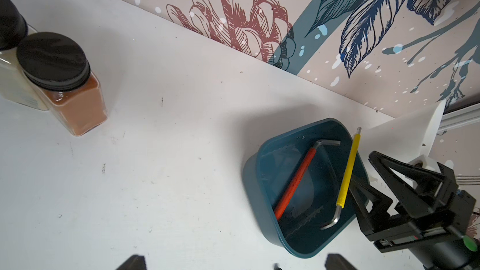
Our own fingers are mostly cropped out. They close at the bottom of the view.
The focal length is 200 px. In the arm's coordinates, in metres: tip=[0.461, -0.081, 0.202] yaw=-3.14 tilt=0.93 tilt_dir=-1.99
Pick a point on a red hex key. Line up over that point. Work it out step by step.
Red hex key: pixel (294, 183)
Where the gripper would land: (168, 240)
Offset right in the picture: about 0.207 m
Offset up in the picture: about 0.084 m
Picture right, in the arm's axes = (cos(yaw), sin(yaw)) = (cos(-3.14), sin(-3.14)) = (-1.000, -0.002)
Picture up, in the arm's axes = (-sin(yaw), cos(yaw)) = (0.002, -1.000)
Move = offset right * picture right + offset up * picture up = 0.207 * (-1.000, -0.002) + 0.084 * (0.002, -1.000) = (-0.207, -0.084) m
New position = tip + move = (0.461, -0.081) + (-0.207, -0.084) = (0.254, -0.165) m
Length of the move = sqrt((-0.207)^2 + (-0.084)^2) = 0.223 m
Lined up before moving (within 0.02 m)? 0.223 >= 0.02, so no
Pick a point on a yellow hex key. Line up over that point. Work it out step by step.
Yellow hex key: pixel (348, 171)
Where the gripper would land: (168, 240)
Offset right in the picture: about 0.229 m
Offset up in the picture: about 0.088 m
Picture right, in the arm's axes = (cos(yaw), sin(yaw)) = (cos(-3.14), sin(-3.14)) = (-1.000, -0.002)
Picture up, in the arm's axes = (-sin(yaw), cos(yaw)) = (0.002, -1.000)
Move = offset right * picture right + offset up * picture up = 0.229 * (-1.000, -0.002) + 0.088 * (0.002, -1.000) = (-0.229, -0.088) m
New position = tip + move = (0.461, -0.081) + (-0.229, -0.088) = (0.232, -0.169) m
Length of the move = sqrt((-0.229)^2 + (-0.088)^2) = 0.245 m
Lined up before moving (within 0.02 m)? 0.245 >= 0.02, so no
